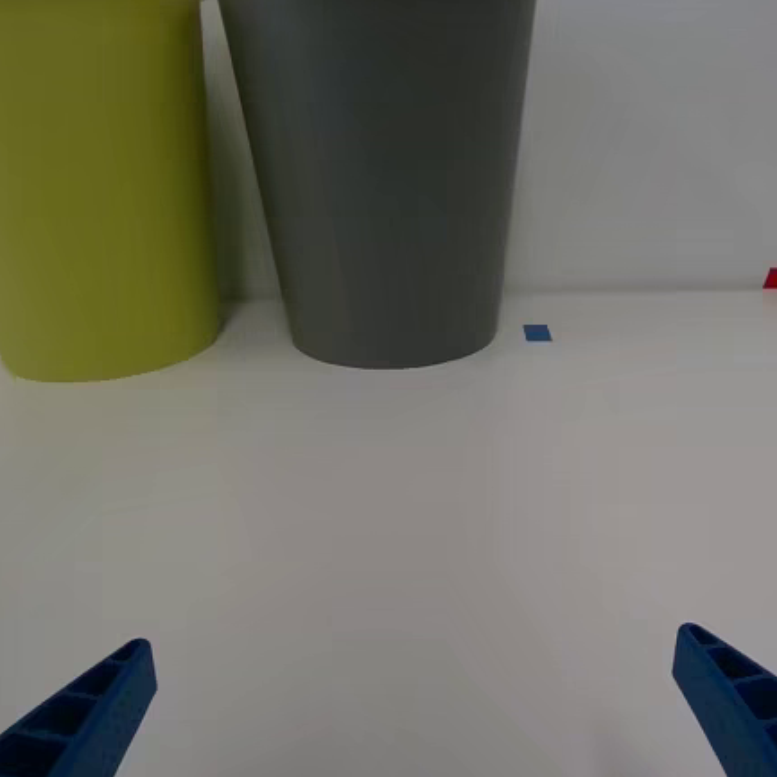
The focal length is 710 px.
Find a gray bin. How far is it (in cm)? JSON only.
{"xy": [383, 146], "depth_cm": 40.1}
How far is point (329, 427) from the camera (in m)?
0.402
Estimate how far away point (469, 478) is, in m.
0.350
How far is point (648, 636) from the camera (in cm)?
25.1
